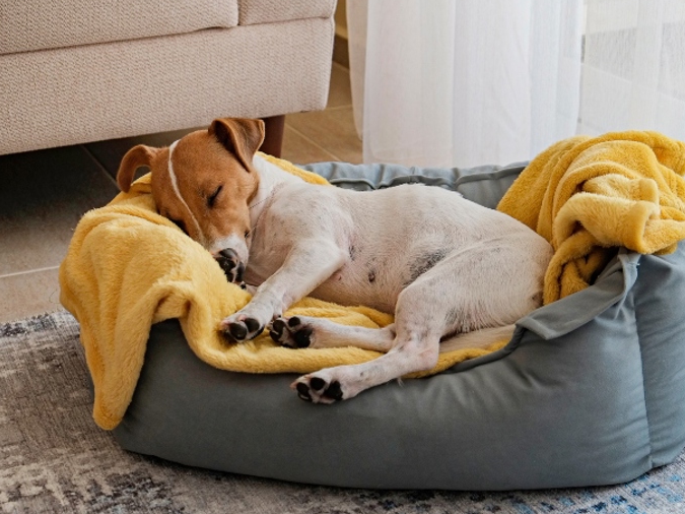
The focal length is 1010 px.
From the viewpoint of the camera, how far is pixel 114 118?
3344mm

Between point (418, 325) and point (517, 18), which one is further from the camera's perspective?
point (517, 18)

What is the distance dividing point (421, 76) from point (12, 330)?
6.19 ft

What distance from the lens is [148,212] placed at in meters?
2.48

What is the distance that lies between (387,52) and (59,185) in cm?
136

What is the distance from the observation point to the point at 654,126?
288 cm

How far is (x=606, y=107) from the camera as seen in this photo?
308cm

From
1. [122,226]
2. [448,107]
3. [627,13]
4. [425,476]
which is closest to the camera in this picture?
[425,476]

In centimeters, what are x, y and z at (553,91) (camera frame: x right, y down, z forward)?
(69, -54, 330)

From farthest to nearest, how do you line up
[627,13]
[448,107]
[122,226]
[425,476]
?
[448,107], [627,13], [122,226], [425,476]

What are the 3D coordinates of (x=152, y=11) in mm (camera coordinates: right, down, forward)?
(-613, -792, 3260)

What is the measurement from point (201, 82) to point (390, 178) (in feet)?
2.68

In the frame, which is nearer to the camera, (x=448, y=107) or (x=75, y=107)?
(x=75, y=107)

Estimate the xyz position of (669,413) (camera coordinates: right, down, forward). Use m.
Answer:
(0.67, 0.32, 2.05)

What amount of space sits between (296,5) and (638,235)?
6.11ft

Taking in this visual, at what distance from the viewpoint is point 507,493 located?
2.00 metres

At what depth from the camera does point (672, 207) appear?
227 cm

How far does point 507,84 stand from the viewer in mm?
3509

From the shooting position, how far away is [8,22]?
307cm

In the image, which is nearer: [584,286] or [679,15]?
[584,286]

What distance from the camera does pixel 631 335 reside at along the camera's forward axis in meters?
2.03

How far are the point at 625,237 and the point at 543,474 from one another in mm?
511

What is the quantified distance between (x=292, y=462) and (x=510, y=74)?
1.95m
